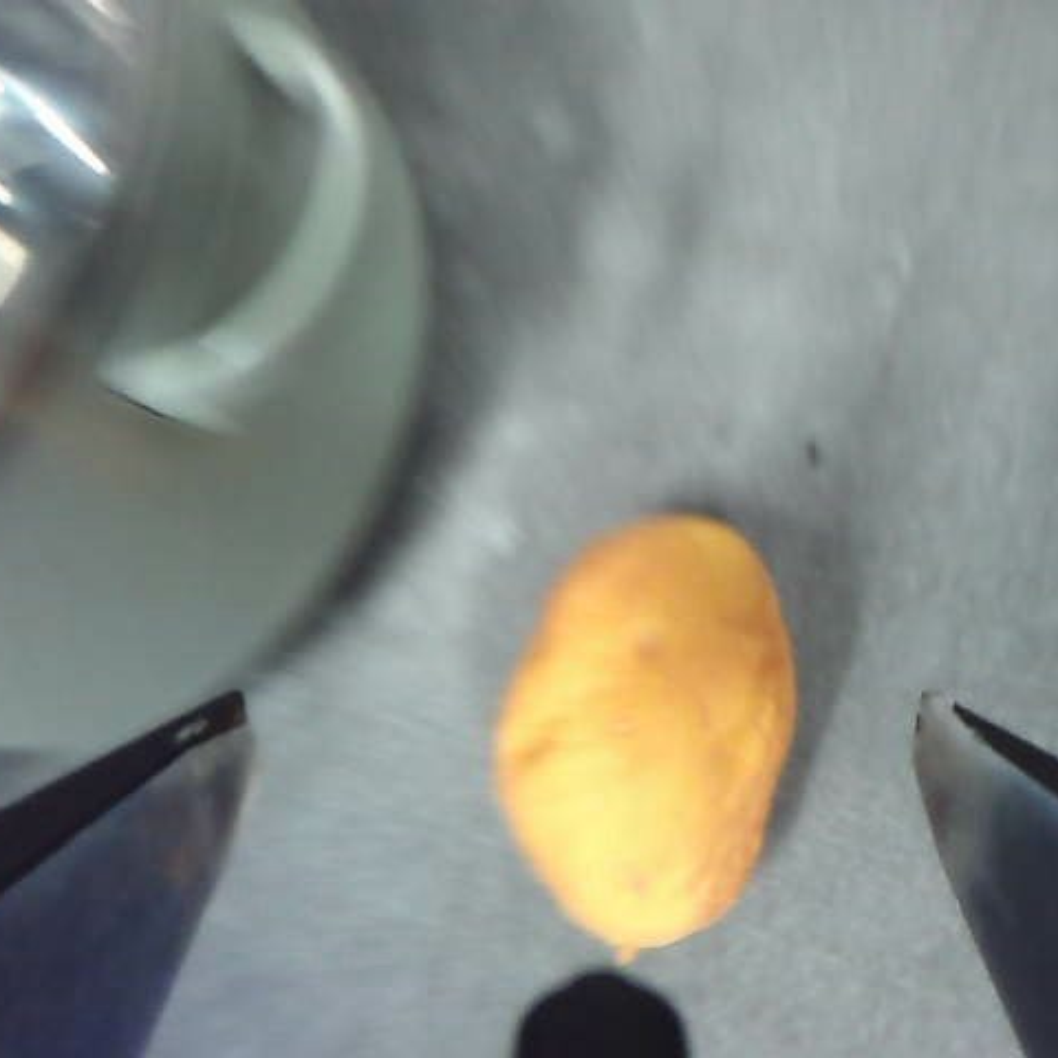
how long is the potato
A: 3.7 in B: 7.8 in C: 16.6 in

A

